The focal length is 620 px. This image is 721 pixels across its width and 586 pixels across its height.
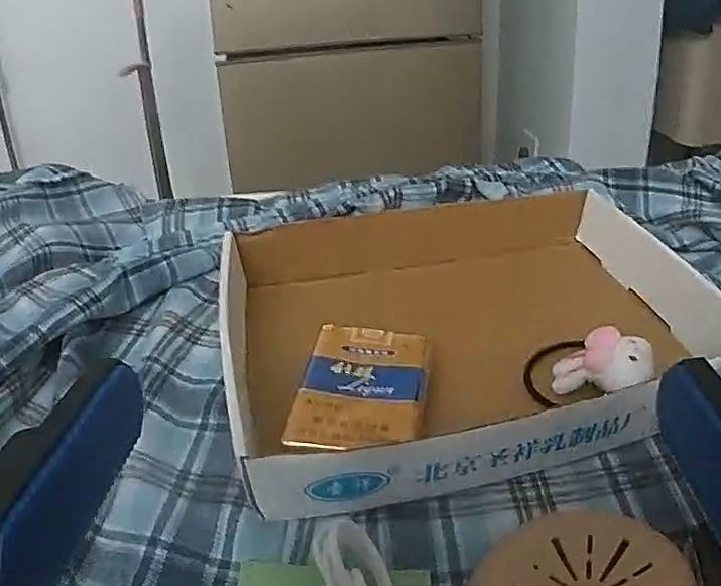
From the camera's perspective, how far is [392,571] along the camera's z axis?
0.713 ft

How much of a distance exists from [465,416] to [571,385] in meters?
0.05

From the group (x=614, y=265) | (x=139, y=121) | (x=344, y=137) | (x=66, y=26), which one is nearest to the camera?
(x=614, y=265)

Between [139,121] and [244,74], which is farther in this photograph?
[139,121]

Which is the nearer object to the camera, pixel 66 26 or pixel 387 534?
pixel 387 534

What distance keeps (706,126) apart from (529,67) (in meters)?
0.51

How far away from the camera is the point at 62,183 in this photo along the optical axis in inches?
17.76

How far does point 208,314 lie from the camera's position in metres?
0.37

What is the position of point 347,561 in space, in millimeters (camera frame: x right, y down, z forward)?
(-6, 96, 207)

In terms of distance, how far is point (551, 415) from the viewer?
0.747 feet

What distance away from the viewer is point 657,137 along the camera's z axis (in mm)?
1743

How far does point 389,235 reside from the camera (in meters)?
0.38

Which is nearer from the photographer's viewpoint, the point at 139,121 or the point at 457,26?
the point at 457,26

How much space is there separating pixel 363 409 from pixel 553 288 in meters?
0.17

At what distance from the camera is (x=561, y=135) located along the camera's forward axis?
1412mm

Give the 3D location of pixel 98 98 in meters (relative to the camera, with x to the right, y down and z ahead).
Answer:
(-0.734, -0.508, 1.543)

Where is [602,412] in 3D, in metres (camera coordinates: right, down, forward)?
(0.096, 0.051, 0.236)

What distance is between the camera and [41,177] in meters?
0.44

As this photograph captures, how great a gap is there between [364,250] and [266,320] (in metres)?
0.08

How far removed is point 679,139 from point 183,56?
4.421 ft

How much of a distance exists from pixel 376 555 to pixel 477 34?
112.5cm

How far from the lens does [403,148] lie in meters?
1.23

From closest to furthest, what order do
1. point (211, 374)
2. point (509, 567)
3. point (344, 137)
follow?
point (509, 567) → point (211, 374) → point (344, 137)
